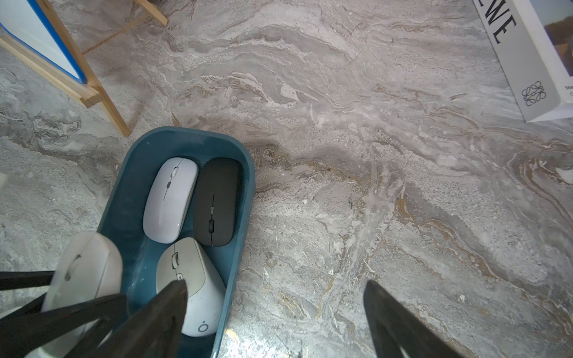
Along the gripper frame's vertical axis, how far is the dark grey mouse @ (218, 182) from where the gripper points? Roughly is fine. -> It's 4 cm down in the gripper's frame.
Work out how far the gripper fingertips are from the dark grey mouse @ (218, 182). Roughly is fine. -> That's about 19 cm.
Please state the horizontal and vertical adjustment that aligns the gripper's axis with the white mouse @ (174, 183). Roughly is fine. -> You'd move 14 cm left and 4 cm down.
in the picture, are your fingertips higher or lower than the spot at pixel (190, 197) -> In the picture, the fingertips appear lower than the spot at pixel (190, 197).
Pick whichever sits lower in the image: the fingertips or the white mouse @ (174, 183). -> In the image, the fingertips appear lower than the white mouse @ (174, 183).
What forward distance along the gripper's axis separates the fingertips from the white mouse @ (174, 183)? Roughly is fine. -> 17 cm more.
